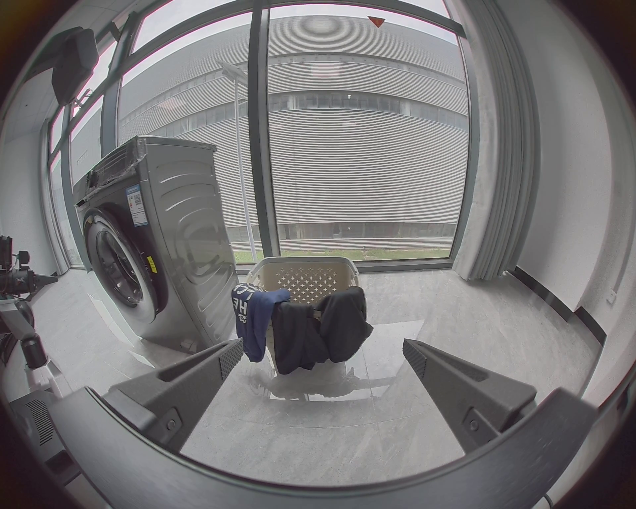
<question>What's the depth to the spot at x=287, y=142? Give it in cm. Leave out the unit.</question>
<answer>94.6</answer>
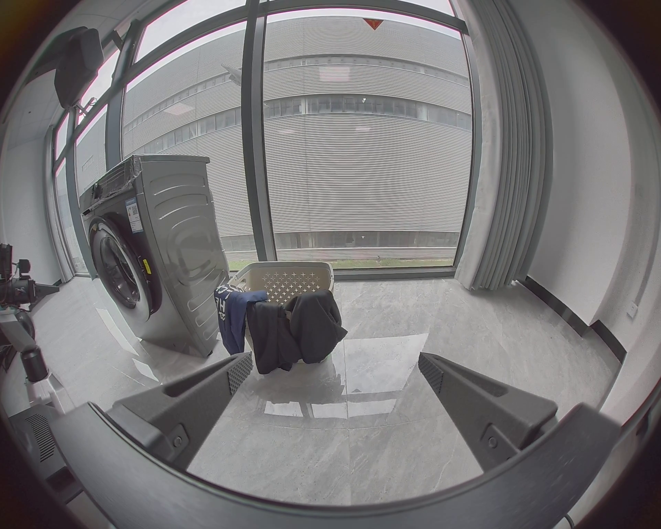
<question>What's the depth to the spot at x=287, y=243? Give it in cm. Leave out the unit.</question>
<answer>126.4</answer>
